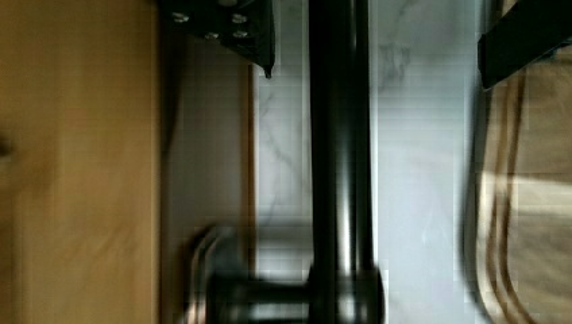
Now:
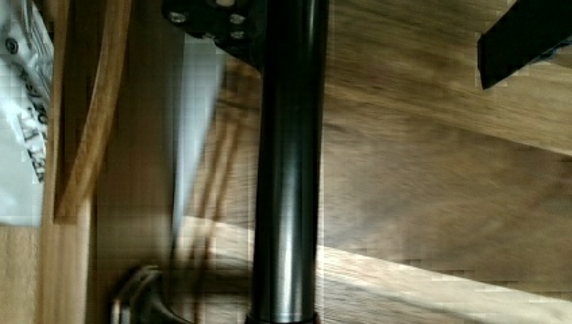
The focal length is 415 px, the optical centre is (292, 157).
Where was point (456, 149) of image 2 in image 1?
out of view
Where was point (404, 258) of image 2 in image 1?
out of view
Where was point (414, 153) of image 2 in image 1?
out of view
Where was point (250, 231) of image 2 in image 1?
[546, 183]
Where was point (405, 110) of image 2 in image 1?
out of view
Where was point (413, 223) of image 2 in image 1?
out of view
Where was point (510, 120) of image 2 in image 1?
out of view
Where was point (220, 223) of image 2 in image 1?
[514, 177]
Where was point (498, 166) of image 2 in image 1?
out of view
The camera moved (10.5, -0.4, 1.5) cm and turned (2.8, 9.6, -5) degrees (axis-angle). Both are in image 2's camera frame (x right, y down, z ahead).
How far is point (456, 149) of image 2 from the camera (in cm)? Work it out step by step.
In image 1: out of view, so can't triangulate
Depth ≈ 21.1 cm
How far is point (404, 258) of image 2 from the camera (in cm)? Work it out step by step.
In image 1: out of view, so can't triangulate
Depth ≈ 20.6 cm
